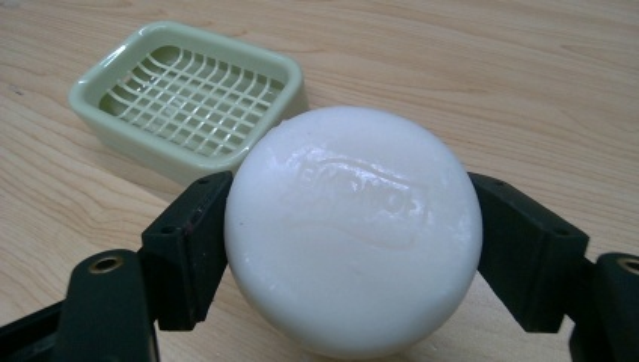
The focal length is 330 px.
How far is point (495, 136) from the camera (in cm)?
19.2
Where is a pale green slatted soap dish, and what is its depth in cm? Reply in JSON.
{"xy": [189, 92], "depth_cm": 20.5}
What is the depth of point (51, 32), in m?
0.269
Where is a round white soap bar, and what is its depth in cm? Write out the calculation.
Pixel: (353, 225)
Opposite edges: (262, 139), (443, 321)
Size in pixels = √((443 − 262)² + (321 − 139)²) = 257 px
True size ≈ 6.1 cm
Distance from the camera = focal length × true size ÷ size in pixels = 330 × 6.1 ÷ 257 = 7.8 cm
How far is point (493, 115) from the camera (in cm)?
20.0
